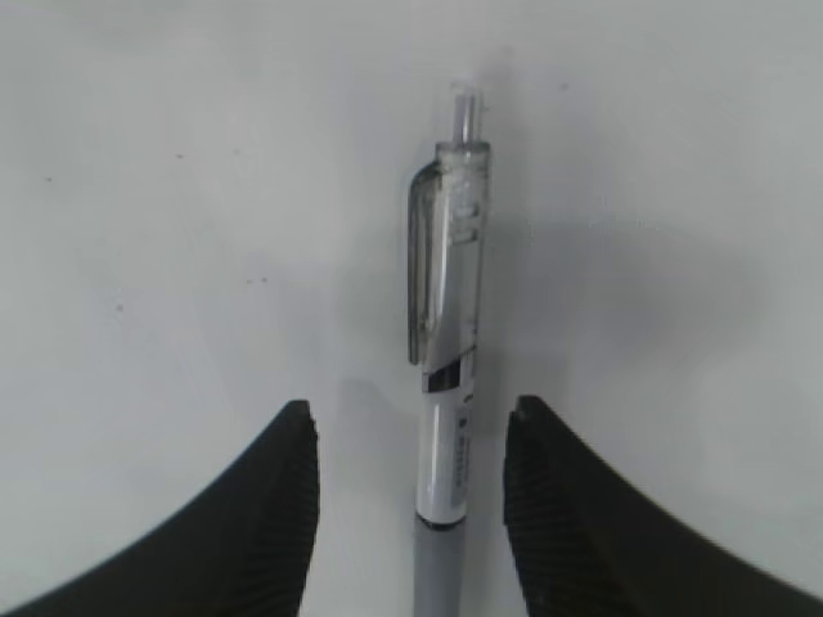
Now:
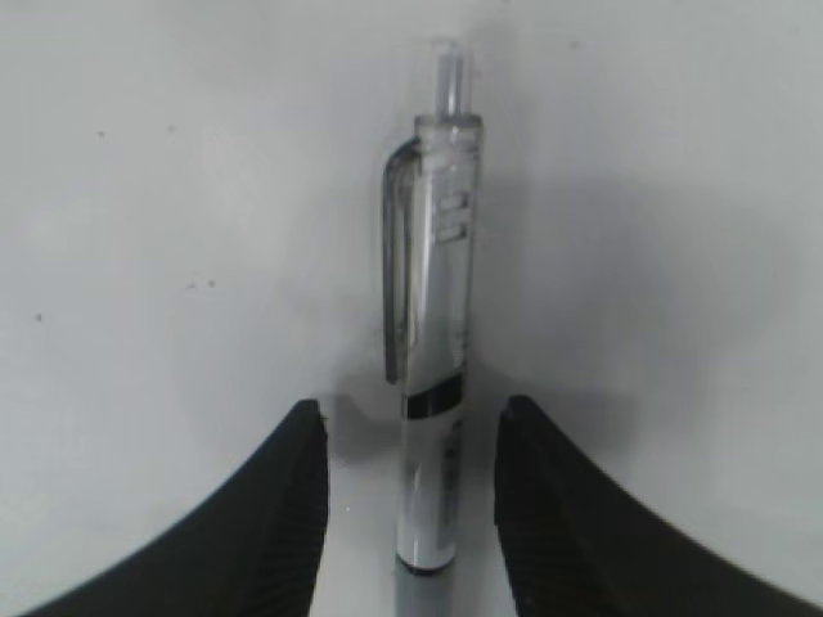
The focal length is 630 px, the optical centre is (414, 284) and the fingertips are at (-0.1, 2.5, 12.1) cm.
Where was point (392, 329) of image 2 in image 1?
[415, 319]
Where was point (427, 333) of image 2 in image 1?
[444, 320]
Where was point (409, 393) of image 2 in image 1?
[429, 371]
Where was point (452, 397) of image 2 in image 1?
[465, 374]
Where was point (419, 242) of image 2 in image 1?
[438, 244]
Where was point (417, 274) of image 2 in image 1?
[436, 271]
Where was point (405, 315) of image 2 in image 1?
[426, 306]
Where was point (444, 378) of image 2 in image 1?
[458, 357]
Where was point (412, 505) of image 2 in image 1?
[429, 468]
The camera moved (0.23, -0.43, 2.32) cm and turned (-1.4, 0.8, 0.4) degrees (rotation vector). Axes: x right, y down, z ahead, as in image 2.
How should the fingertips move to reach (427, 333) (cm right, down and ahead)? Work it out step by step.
Match in image 1: (444, 320)
Lens distortion: small
Without the rotation = (444, 320) rotated by (1.4, -0.8, -0.4) degrees = (435, 304)
Parallax in y = 304 − 333 = -29 px
Pixels from centre = 304 − 284 = 20 px
Depth = (focal length × move down − pixels from centre × move ahead) ÷ parallax = (630 × (-0.43) − 20 × 2.32) ÷ (-29) = (-270.9 − 46.4) ÷ (-29) = -317.3 ÷ (-29) = 10.9 cm
Right of the camera = (x − centre x) × depth ÷ focal length = (427 − 414) × 10.9 ÷ 630 = 0.2 cm
Down from the camera = (y − centre y) × depth ÷ focal length = (333 − 284) × 10.9 ÷ 630 = 0.8 cm
Offset = (right, down, depth) − fingertips = (0.2, 0.8, 10.9) − (-0.1, 2.5, 12.1) = (0.3, -1.7, -1.2) cm
Between the fingers? no
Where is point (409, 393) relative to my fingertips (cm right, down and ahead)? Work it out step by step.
Match in image 1: (429, 371)
Lens distortion: small
Without the rotation = (429, 371) rotated by (1.4, -0.8, -0.4) degrees = (421, 355)
Parallax in y = 355 − 393 = -38 px
Pixels from centre = 355 − 284 = 71 px
Depth = (focal length × move down − pixels from centre × move ahead) ÷ parallax = (630 × (-0.43) − 71 × 2.32) ÷ (-38) = (-270.9 − 164.72) ÷ (-38) = -435.62 ÷ (-38) = 11.5 cm
Right of the camera = (x − centre x) × depth ÷ focal length = (409 − 414) × 11.5 ÷ 630 = -0.1 cm
Down from the camera = (y − centre y) × depth ÷ focal length = (393 − 284) × 11.5 ÷ 630 = 2.0 cm
Offset = (right, down, depth) − fingertips = (-0.1, 2.0, 11.5) − (-0.1, 2.5, 12.1) = (0.0, -0.5, -0.6) cm
Between the fingers? yes
